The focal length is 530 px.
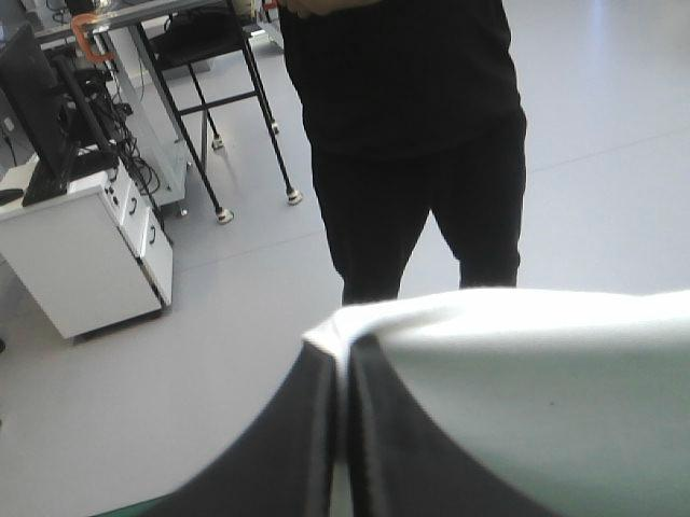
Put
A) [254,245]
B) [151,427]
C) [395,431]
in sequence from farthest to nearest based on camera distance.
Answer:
[254,245]
[151,427]
[395,431]

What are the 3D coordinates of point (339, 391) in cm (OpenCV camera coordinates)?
(0.0, 3.0, 9.9)

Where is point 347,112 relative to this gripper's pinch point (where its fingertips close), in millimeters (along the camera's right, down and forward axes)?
(10, -223, 733)

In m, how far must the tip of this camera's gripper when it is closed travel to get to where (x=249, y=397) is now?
1.72

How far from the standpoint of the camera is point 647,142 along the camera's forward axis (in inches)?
94.19

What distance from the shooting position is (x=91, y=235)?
76.59 inches

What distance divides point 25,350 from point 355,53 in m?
2.05

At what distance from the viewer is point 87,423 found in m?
1.81

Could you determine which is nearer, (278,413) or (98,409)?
(278,413)

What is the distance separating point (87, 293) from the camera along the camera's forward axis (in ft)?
6.77

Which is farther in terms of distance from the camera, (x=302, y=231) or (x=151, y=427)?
(x=302, y=231)

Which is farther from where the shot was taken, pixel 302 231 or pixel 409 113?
pixel 302 231

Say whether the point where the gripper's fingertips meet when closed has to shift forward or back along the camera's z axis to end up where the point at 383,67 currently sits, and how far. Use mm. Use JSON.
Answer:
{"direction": "forward", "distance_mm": 686}

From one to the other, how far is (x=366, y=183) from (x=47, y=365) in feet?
5.77

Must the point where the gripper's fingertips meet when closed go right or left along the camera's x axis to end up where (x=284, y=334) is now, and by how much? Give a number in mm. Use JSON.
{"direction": "left", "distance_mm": 207}

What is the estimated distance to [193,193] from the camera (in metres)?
3.02

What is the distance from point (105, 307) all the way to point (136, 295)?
0.420 feet

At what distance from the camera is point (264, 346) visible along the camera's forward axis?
1.92 metres

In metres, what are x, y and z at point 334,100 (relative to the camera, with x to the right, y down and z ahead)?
(-0.009, -0.209, 0.848)

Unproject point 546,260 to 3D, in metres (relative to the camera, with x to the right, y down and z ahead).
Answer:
(0.736, 0.101, 1.920)

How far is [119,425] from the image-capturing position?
1767 mm

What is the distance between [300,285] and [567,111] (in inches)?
67.42

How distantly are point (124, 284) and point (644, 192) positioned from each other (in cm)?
206.5

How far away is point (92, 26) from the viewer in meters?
2.14

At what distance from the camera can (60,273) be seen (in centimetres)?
199.3

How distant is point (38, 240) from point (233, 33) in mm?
1355

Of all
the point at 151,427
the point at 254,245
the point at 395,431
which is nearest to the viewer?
the point at 395,431
